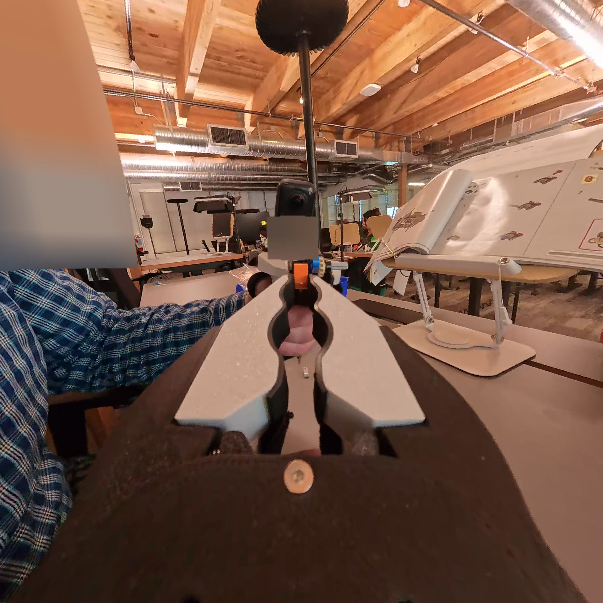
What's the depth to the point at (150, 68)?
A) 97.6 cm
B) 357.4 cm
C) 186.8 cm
B
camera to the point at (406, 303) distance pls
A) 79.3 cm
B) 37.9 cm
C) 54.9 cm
A
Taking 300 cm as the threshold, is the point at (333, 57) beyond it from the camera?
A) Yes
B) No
A
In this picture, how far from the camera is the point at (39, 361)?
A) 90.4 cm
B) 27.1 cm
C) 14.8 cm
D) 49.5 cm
B
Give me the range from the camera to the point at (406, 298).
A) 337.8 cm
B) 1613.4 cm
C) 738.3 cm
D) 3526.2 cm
A
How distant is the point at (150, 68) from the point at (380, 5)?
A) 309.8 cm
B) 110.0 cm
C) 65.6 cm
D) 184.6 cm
A
